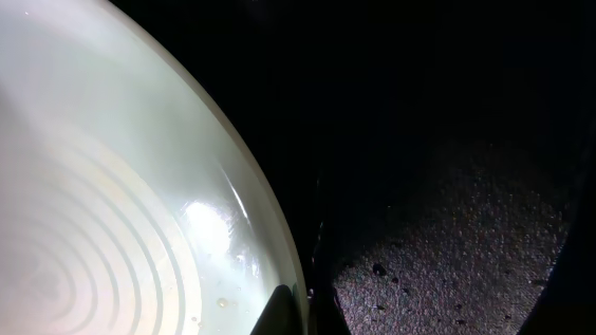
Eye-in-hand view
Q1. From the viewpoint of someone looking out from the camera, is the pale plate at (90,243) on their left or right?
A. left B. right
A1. A.

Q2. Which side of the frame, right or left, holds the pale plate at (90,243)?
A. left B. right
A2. A.

